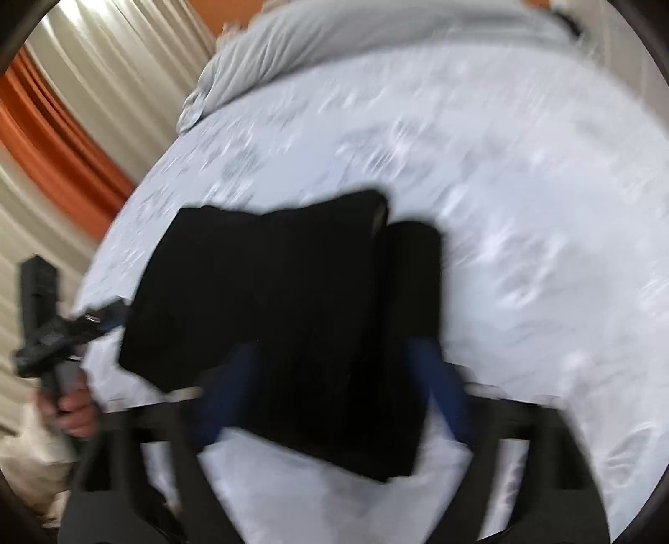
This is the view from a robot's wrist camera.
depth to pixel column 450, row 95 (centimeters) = 32.2
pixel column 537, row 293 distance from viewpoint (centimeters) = 14.8
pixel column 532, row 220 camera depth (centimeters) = 17.5
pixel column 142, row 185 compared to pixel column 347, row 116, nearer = pixel column 347, row 116
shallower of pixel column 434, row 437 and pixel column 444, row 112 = pixel column 434, row 437
